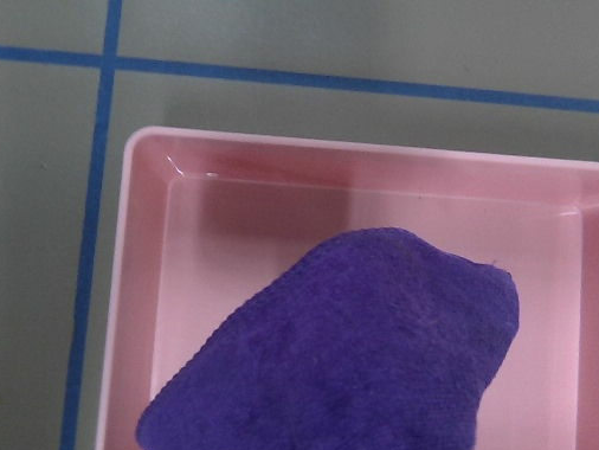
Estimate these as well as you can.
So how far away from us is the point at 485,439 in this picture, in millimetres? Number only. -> 395
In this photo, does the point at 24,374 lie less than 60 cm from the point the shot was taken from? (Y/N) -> Y.
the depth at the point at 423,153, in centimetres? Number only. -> 29.7
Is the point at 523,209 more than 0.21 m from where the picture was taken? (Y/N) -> Y.
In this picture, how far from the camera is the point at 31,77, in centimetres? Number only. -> 37.7
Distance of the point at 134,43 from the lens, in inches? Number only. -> 15.2
